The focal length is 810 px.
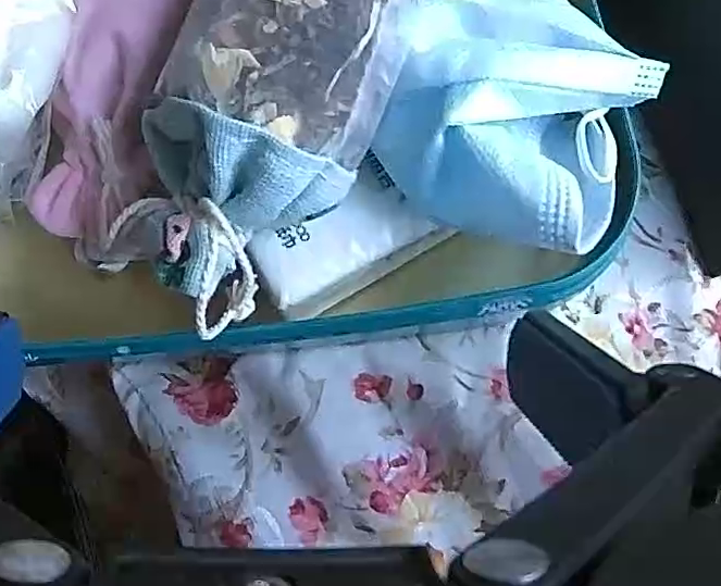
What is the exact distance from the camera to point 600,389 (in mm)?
109

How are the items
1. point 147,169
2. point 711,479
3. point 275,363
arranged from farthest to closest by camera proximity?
point 275,363
point 147,169
point 711,479

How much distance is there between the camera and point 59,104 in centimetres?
22.1

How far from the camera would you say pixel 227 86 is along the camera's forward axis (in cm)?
18.0

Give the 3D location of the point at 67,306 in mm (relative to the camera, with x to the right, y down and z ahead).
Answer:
(-90, 6, 242)

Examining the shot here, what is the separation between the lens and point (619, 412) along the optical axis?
10.3 cm

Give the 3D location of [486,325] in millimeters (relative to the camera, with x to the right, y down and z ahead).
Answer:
(38, 10, 242)

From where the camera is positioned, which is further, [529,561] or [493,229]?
[493,229]

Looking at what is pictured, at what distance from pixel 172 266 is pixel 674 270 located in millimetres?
166

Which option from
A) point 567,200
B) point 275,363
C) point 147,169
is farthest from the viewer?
point 275,363

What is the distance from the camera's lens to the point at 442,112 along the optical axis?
19.8 cm

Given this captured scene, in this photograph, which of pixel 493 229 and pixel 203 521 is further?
pixel 203 521

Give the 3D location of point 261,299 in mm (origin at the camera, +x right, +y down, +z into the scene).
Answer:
(-28, 2, 231)

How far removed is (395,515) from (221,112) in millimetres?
126

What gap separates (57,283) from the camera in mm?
243

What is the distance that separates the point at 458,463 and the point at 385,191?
83mm

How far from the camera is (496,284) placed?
0.230 meters

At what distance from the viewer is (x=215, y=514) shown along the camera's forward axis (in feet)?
0.761

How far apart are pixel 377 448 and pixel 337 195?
0.082 meters

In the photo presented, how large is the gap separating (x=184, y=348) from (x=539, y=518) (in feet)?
0.532

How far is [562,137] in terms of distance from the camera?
0.211 metres

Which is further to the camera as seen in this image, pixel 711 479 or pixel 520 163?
pixel 520 163

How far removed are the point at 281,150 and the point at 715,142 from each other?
15.2 centimetres
